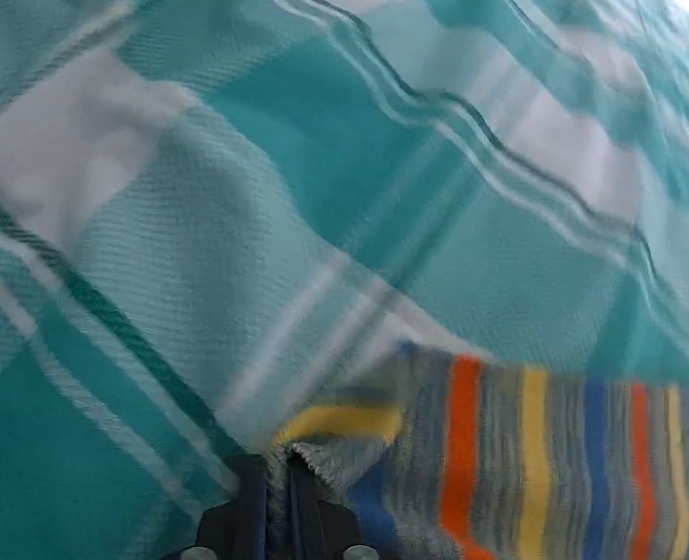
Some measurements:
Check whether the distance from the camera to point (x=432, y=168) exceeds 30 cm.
no

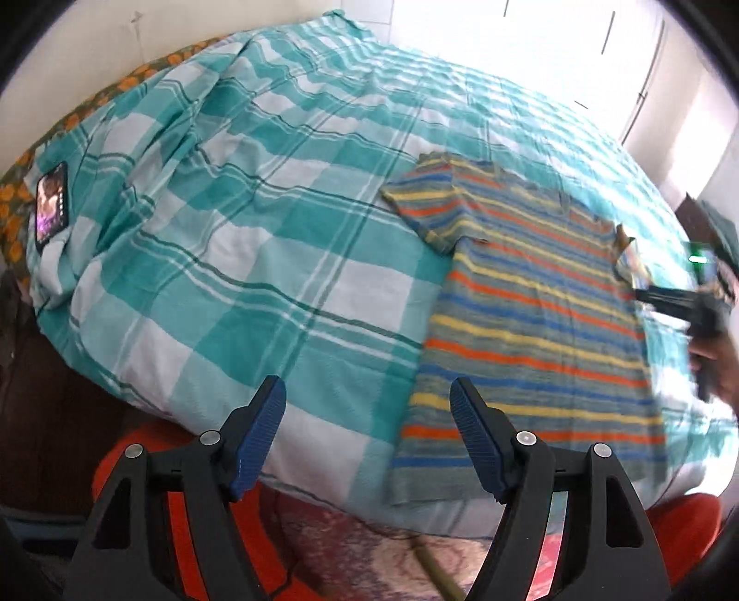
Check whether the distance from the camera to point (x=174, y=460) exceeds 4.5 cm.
yes

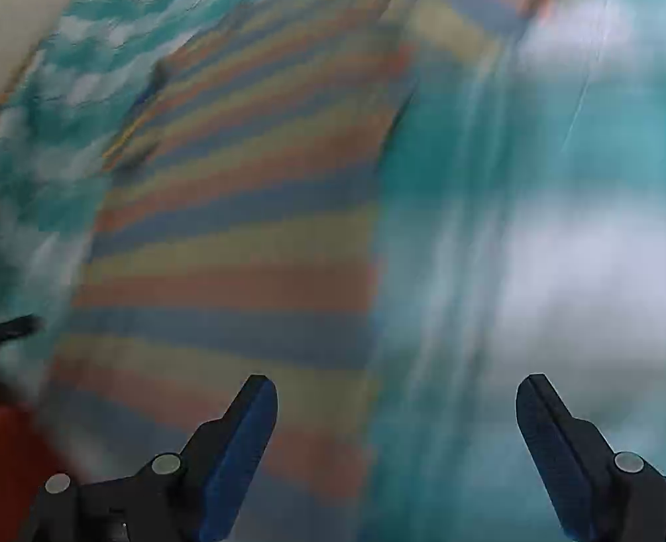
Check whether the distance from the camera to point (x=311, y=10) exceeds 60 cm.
no

